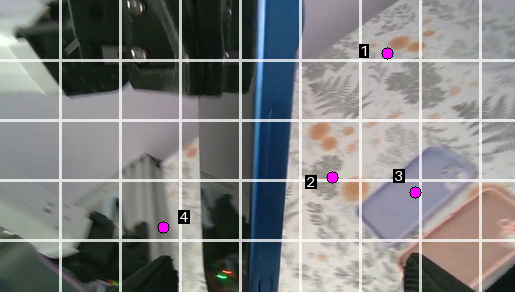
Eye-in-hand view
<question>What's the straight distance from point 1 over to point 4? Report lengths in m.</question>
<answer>0.542 metres</answer>
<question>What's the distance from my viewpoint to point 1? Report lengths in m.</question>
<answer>0.626 metres</answer>
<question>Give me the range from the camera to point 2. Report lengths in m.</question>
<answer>0.518 metres</answer>
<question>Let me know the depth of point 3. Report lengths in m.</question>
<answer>0.430 metres</answer>
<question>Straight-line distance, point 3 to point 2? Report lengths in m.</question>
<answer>0.131 metres</answer>
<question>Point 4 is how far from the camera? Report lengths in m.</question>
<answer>0.652 metres</answer>
